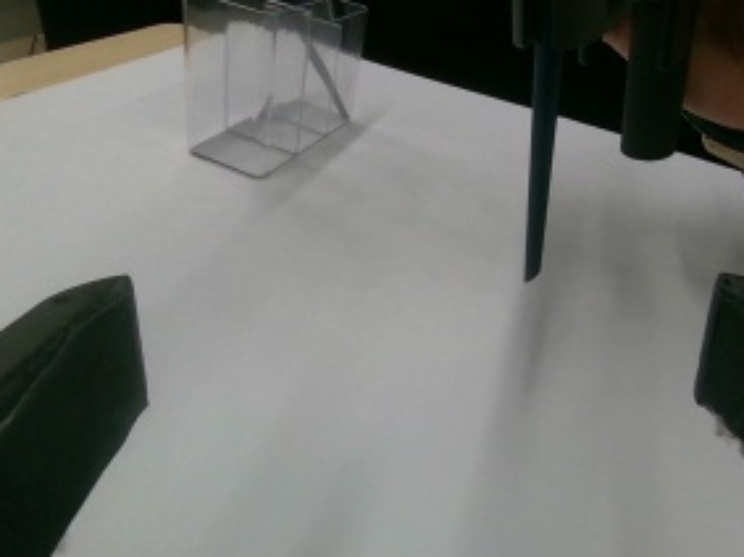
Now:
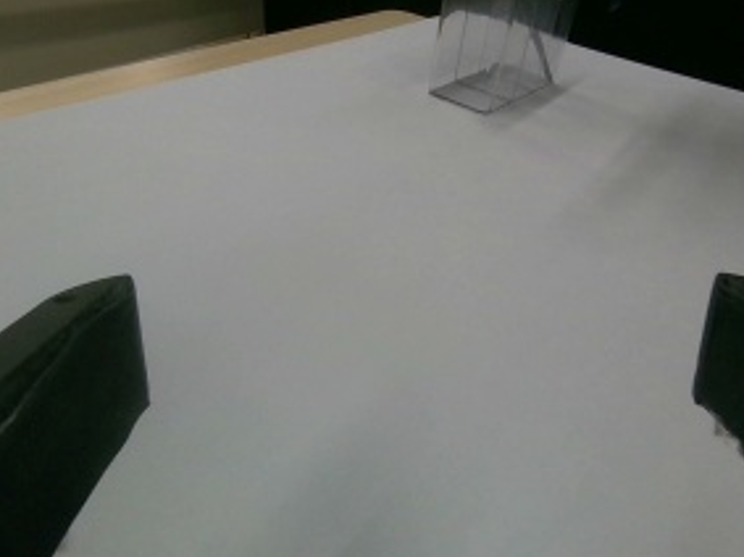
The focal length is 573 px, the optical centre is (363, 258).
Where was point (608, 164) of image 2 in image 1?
[417, 238]
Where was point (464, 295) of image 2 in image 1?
[198, 550]
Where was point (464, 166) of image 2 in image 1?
[226, 273]
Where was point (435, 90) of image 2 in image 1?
[197, 148]
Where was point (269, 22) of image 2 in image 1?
[47, 28]
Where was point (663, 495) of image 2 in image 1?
out of view
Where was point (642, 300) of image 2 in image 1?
[465, 484]
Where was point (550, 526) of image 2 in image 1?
out of view
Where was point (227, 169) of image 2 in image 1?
out of view
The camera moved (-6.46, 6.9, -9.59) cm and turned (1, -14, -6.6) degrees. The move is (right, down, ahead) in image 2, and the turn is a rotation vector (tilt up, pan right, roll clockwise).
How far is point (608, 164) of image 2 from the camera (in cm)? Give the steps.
Same point in image 1: (417, 238)
Lens distortion: small
With the camera's turn undone = (417, 238) rotated by (-1, 14, 6.6) degrees = (566, 262)
Parallax in y = 262 - 164 = 98 px
Pixels from centre = 262 - 258 = 4 px
Depth = (focal length × move down - pixels from centre × move ahead) / parallax = (573 × 6.9 - 4 × (-9.59)) / 98 = (3953.7 - (-38.36)) / 98 = 3992.06 / 98 = 40.7 cm
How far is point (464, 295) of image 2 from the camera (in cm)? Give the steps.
Same point in image 1: (198, 550)
Lens distortion: small
With the camera's turn undone = (198, 550) rotated by (-1, 14, 6.6) degrees = (310, 537)
Parallax in y = 537 - 295 = 242 px
Pixels from centre = 537 - 258 = 279 px
Depth = (focal length × move down - pixels from centre × move ahead) / parallax = (573 × 6.9 - 279 × (-9.59)) / 242 = (3953.7 - (-2675.61)) / 242 = 6629.31 / 242 = 27.4 cm
